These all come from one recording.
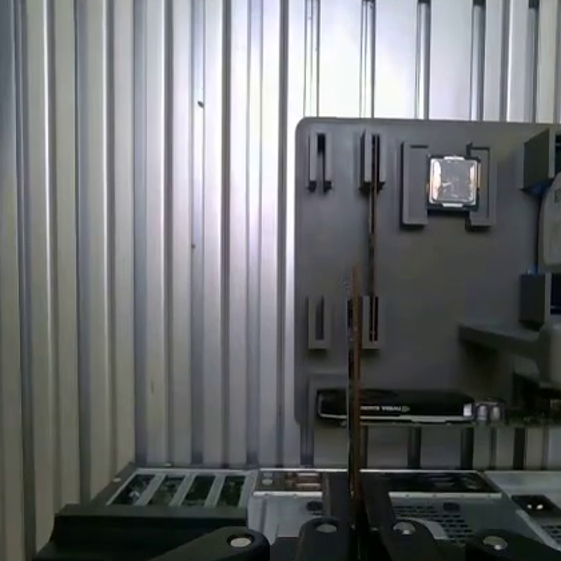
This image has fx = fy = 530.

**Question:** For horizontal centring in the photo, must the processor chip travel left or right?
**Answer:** left

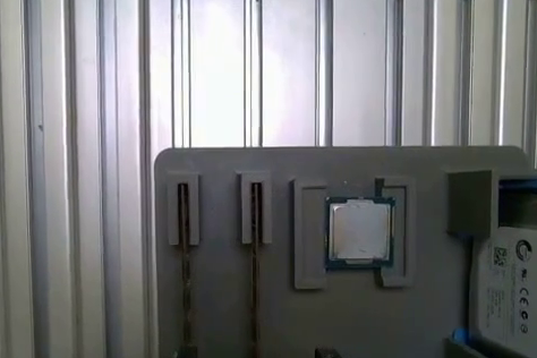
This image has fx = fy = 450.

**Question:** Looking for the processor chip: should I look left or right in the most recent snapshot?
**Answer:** right

